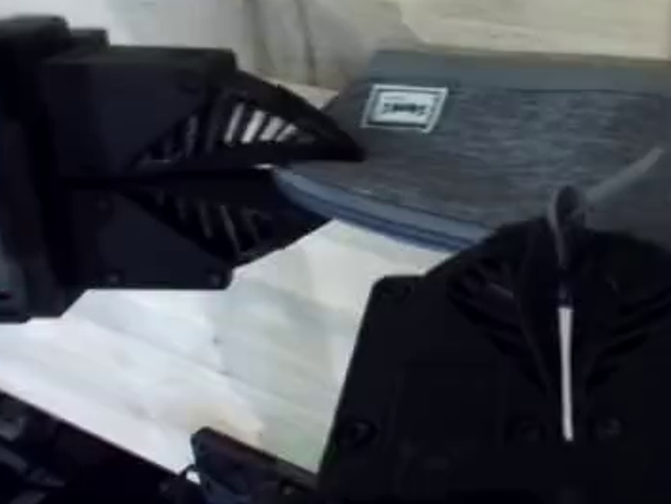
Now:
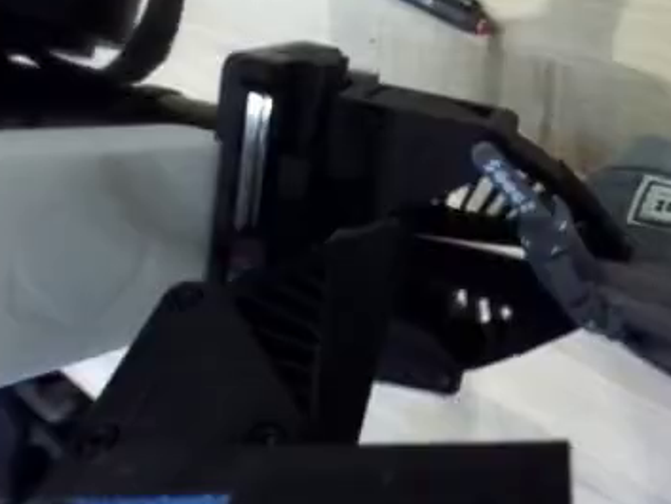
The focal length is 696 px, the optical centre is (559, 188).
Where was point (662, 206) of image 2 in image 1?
[388, 108]
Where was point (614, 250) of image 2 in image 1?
[347, 152]
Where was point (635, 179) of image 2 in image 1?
[367, 89]
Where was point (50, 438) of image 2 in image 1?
[13, 453]
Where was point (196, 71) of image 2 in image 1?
out of view
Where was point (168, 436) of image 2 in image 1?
on the gripper
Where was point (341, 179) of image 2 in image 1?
[66, 132]
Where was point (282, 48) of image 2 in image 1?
out of view
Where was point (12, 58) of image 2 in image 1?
out of view
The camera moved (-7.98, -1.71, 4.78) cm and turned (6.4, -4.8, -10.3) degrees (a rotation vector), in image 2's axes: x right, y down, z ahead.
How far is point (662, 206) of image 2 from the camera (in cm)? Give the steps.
Match in image 1: (388, 108)
Lens distortion: small
Without the rotation = (388, 108) rotated by (-6.4, 4.8, 10.3) degrees = (459, 163)
Disparity in x = 459 − 662 = -203 px
Pixels from centre = 459 − 559 = -100 px
Depth = (focal length × move right − pixels from centre × move ahead) ÷ disparity = (696 × (-7.98) − (-100) × 4.78) ÷ (-203) = (-5554.08 − (-478)) ÷ (-203) = -5076.08 ÷ (-203) = 25.0 cm
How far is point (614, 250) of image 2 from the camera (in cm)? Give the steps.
Match in image 1: (347, 152)
Lens distortion: small
Without the rotation = (347, 152) rotated by (-6.4, 4.8, 10.3) degrees = (412, 198)
Disparity in x = 412 − 614 = -202 px
Pixels from centre = 412 − 559 = -147 px
Depth = (focal length × move right − pixels from centre × move ahead) ÷ disparity = (696 × (-7.98) − (-147) × 4.78) ÷ (-202) = (-5554.08 − (-702.66)) ÷ (-202) = -4851.42 ÷ (-202) = 24.0 cm
